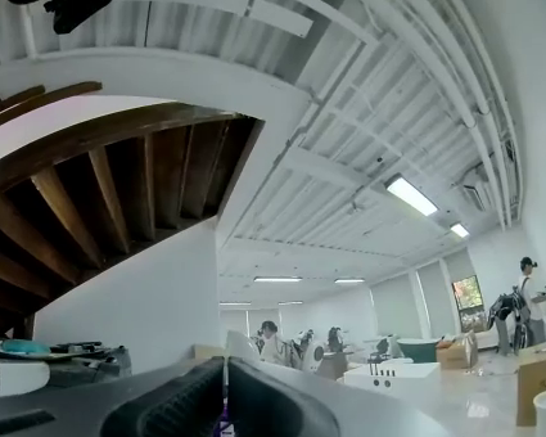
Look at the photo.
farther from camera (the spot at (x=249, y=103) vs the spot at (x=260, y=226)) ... the spot at (x=260, y=226)
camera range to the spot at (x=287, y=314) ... 20 feet
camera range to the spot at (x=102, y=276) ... 4 feet
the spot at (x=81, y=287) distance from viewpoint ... 4 feet
